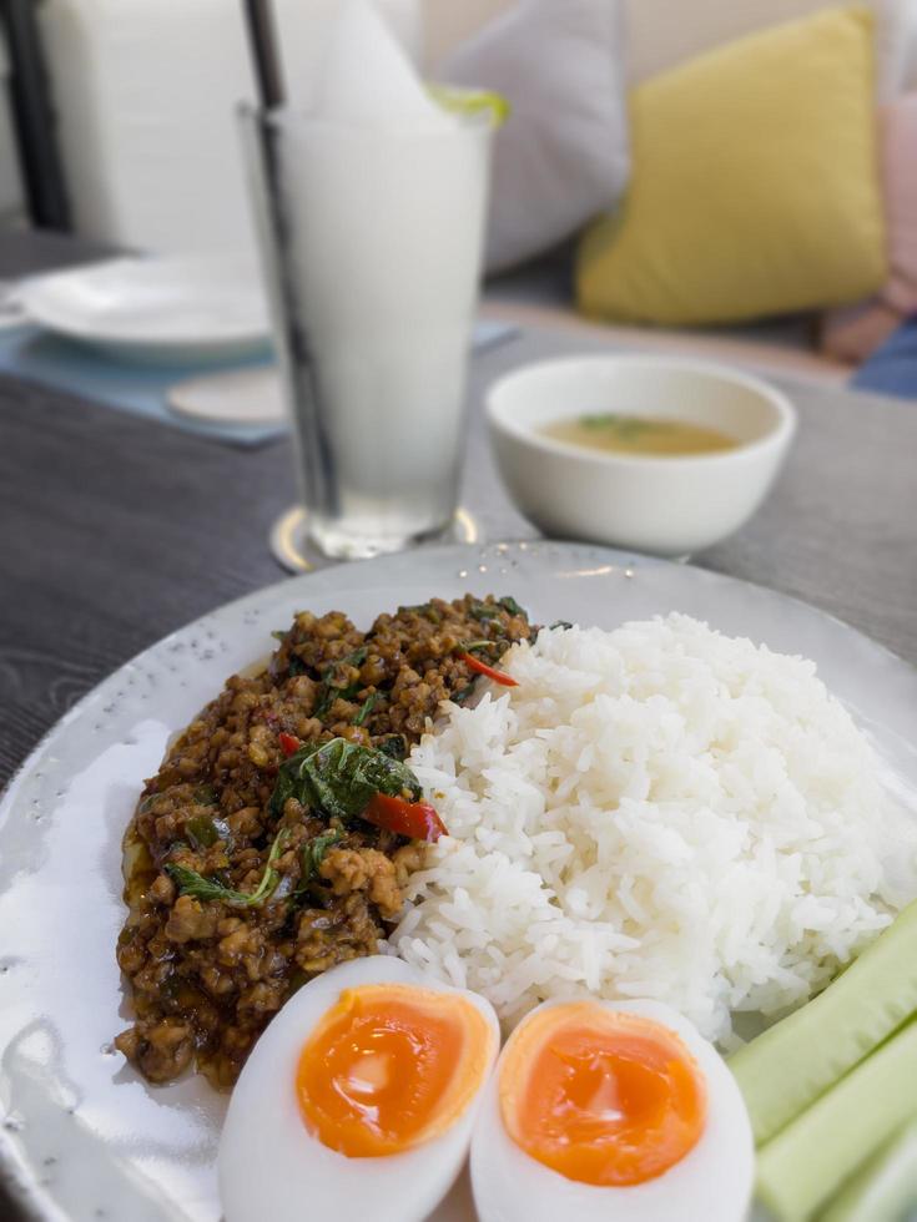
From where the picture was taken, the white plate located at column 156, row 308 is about 0.84 meters away.
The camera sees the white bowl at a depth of 0.58 meters.
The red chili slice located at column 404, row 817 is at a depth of 0.47 meters.
